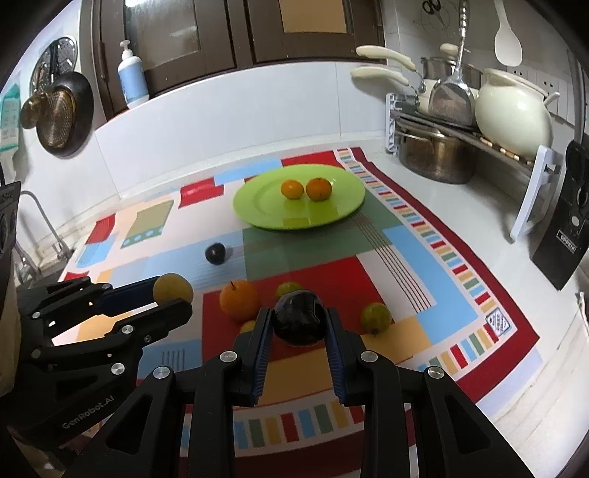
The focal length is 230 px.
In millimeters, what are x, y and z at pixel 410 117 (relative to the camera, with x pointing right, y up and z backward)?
(239, 287, -376)

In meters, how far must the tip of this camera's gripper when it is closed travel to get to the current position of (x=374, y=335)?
0.099

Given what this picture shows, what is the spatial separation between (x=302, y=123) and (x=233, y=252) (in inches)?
13.94

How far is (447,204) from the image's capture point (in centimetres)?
33.5

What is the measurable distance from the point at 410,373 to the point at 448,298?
0.182 meters

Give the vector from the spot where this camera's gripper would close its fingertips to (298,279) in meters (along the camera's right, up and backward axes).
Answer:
(0.000, 0.006, -0.122)

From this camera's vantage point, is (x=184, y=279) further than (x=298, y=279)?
No

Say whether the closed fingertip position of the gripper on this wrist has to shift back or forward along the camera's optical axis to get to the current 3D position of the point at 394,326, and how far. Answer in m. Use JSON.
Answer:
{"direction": "forward", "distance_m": 0.065}

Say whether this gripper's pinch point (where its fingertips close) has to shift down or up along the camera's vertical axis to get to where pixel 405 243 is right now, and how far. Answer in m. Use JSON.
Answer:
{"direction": "up", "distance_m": 0.048}

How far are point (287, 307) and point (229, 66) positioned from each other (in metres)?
0.559

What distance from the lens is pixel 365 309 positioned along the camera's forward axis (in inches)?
7.52

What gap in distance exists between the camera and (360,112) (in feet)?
1.527

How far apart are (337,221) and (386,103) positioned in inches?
14.42

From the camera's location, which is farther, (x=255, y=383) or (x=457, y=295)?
(x=457, y=295)

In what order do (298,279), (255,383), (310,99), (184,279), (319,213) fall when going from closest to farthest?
(255,383) < (184,279) < (298,279) < (319,213) < (310,99)

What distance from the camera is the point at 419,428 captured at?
50mm

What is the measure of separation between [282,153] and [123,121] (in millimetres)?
397

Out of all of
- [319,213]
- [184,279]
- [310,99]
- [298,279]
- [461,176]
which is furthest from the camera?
[310,99]

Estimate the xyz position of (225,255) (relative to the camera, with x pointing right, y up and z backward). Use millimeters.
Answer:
(-97, -4, -295)

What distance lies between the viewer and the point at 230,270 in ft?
0.897

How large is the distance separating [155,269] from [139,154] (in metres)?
0.320

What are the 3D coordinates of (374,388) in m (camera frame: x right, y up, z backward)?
(0.024, -0.043, -0.059)

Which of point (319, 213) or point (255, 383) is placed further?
point (319, 213)

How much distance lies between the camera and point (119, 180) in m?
0.419

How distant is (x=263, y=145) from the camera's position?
478 mm

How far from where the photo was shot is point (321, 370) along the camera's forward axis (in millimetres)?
173

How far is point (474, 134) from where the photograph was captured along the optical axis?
269mm
